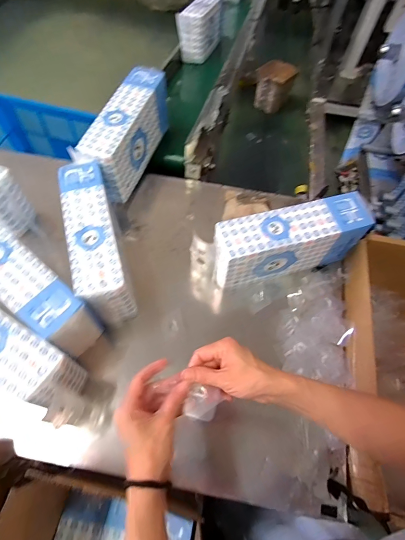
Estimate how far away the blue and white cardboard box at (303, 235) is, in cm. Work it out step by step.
Endpoints: (214, 258), (374, 221)
True span ≈ 36.9 cm
Apparent span = √((374 − 214)² + (258 − 221)²) = 164 px
Focal length ≈ 310 px
Distance from the camera = focal length × true span / apparent span = 310 × 36.9 / 164 = 69.8 cm
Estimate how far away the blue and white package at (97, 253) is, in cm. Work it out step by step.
Endpoints: (69, 164), (112, 326)
True span ≈ 37.4 cm
Apparent span = √((112 − 69)² + (326 − 164)²) = 168 px
Distance from the camera = focal length × true span / apparent span = 310 × 37.4 / 168 = 69.0 cm
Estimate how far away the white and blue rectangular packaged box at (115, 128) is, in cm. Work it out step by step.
Endpoints: (153, 68), (115, 203)
True span ≈ 37.0 cm
Apparent span = √((153 − 115)² + (203 − 68)²) = 140 px
Distance from the camera = focal length × true span / apparent span = 310 × 37.0 / 140 = 81.9 cm
